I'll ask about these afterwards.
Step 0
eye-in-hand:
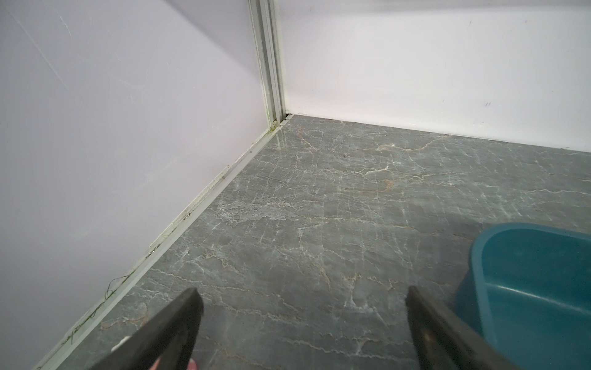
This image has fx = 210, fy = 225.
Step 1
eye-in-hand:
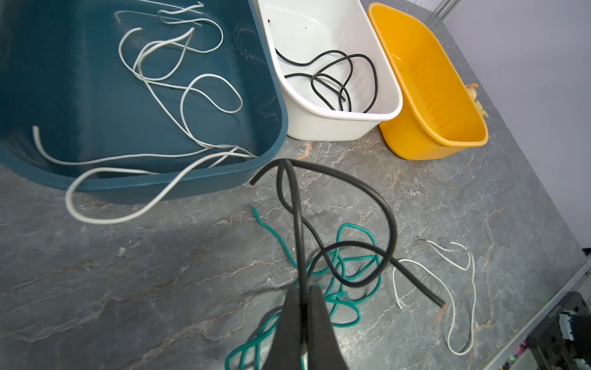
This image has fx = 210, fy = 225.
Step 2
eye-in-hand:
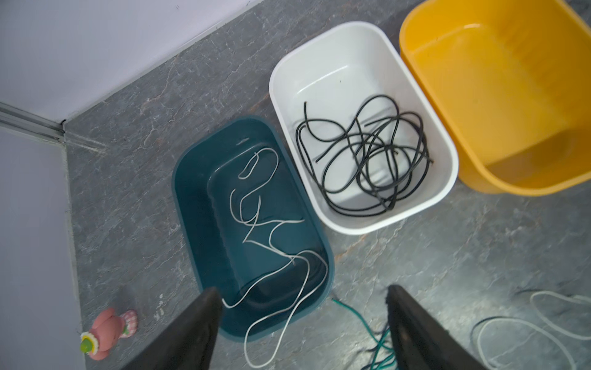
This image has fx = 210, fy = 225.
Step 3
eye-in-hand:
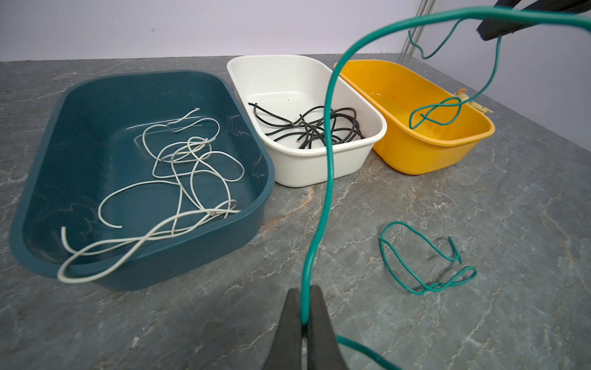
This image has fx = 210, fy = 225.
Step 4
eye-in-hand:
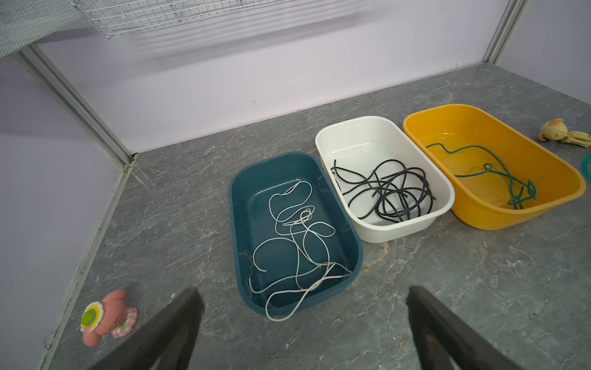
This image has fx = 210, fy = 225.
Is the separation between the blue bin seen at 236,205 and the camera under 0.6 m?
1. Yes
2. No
1.
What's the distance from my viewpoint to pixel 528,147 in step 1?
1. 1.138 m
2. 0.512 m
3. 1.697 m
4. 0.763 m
2.
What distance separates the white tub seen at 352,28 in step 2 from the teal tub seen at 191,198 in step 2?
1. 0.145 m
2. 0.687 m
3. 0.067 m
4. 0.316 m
4.
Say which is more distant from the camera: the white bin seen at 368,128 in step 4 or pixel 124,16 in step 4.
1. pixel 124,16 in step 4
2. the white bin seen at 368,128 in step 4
2.
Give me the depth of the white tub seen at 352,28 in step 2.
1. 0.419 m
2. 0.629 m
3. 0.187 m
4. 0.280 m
4.
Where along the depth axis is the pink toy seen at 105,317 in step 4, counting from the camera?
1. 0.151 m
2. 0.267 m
2.
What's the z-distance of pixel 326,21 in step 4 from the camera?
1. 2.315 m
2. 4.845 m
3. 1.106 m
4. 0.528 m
4.
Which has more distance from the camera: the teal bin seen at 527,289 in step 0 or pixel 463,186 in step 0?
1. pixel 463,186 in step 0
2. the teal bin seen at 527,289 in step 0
1.
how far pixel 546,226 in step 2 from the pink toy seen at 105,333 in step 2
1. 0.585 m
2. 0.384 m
1.
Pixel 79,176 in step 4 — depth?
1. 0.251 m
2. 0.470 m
2.
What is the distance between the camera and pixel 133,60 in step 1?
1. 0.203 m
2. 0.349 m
1.
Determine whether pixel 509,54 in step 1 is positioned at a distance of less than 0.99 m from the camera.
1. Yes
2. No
1.
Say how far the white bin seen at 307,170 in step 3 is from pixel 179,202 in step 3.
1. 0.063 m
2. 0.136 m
2.
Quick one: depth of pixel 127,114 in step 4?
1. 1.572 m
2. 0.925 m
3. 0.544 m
3.
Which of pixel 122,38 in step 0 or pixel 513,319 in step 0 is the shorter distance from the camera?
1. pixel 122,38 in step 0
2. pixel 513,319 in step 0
2.
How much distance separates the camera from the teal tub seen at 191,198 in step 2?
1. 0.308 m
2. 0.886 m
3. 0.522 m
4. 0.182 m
1.
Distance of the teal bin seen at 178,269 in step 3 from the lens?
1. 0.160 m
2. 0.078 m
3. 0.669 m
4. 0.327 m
1.
